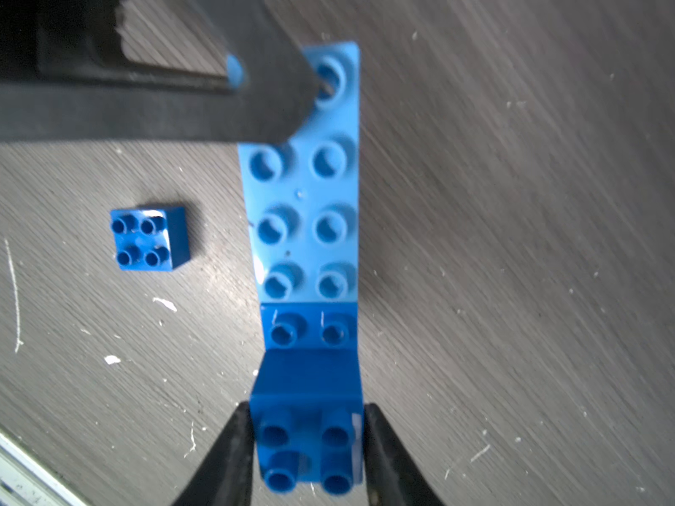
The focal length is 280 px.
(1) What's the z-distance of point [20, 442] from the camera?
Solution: about 20.7 cm
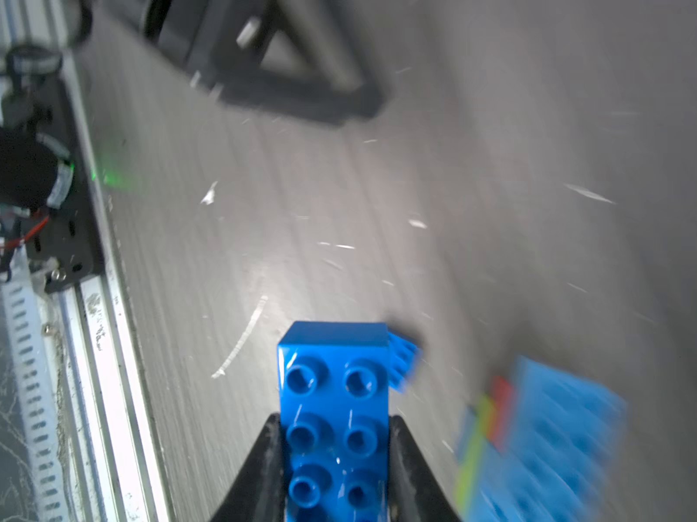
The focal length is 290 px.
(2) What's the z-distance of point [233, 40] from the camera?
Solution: about 10.7 cm
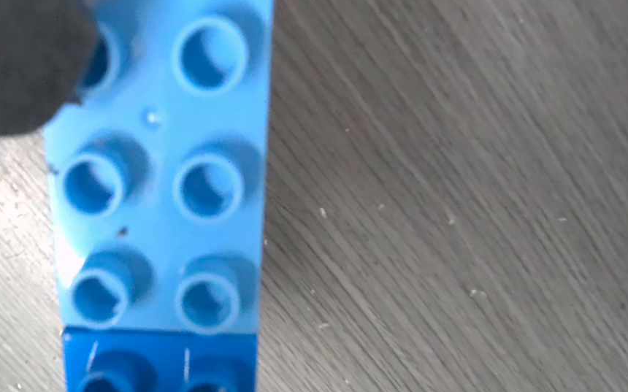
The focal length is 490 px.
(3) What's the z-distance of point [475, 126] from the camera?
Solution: about 15.6 cm
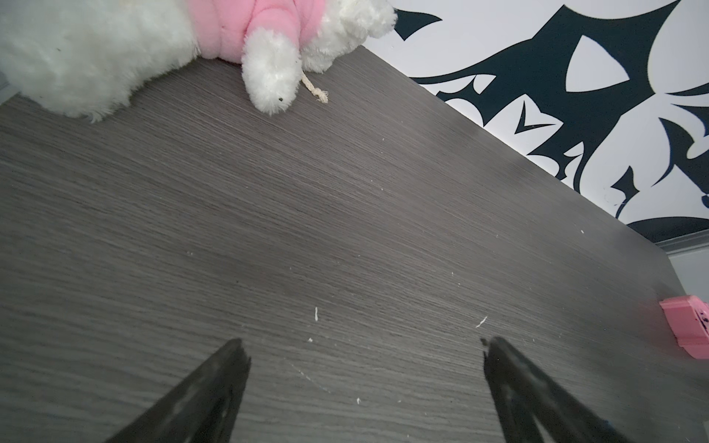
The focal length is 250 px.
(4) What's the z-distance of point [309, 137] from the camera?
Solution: about 27.4 cm
